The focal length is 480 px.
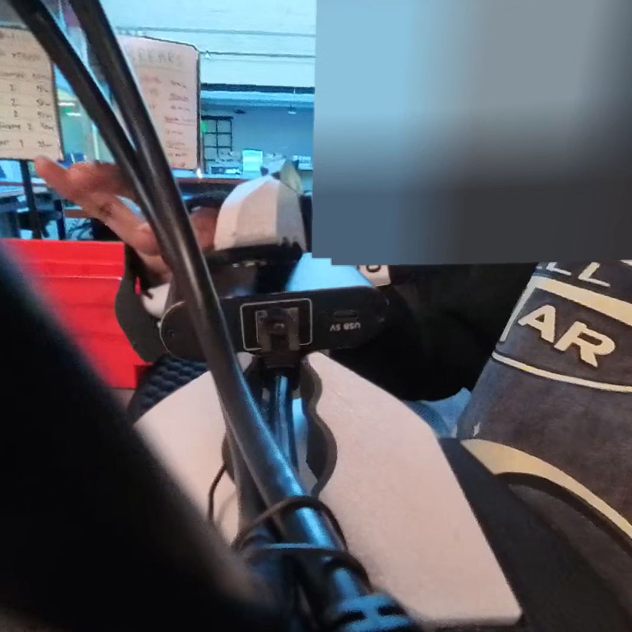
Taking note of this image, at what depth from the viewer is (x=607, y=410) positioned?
0.585 feet

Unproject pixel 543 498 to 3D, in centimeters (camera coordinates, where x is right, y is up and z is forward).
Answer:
(8.6, -7.2, 17.9)

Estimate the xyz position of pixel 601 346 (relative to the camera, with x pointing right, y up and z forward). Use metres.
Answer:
(0.111, -0.016, 0.197)

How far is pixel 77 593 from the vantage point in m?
0.034

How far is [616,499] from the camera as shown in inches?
6.11

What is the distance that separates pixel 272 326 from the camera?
14.0cm

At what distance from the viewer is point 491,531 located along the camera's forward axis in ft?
0.236

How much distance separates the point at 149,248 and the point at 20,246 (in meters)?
0.458

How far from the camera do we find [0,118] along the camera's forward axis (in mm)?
1378

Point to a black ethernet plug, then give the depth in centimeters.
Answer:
[276,328], 14.1 centimeters

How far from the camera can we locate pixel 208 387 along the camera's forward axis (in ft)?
0.349

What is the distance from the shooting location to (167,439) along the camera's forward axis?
8.8cm
